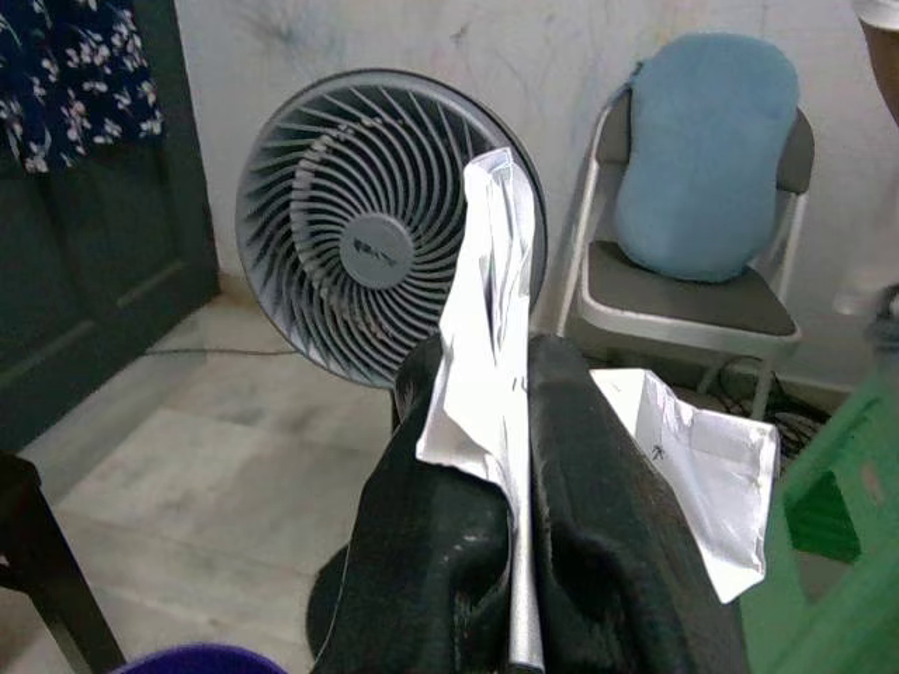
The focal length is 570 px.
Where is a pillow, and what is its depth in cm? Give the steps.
Location: (717, 97)
Edge pixels: (690, 278), (722, 35)
Size in pixels = √((722 - 690)² + (278 - 35)²) = 245 px
Real size ≈ 42.8 cm
Depth = focal length · real size / size in pixels = 570 · 42.8 / 245 = 99.6 cm
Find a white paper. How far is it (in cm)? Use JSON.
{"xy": [475, 427], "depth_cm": 6.3}
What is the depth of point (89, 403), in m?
1.20
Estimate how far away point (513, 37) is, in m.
1.12
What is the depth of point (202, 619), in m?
0.85
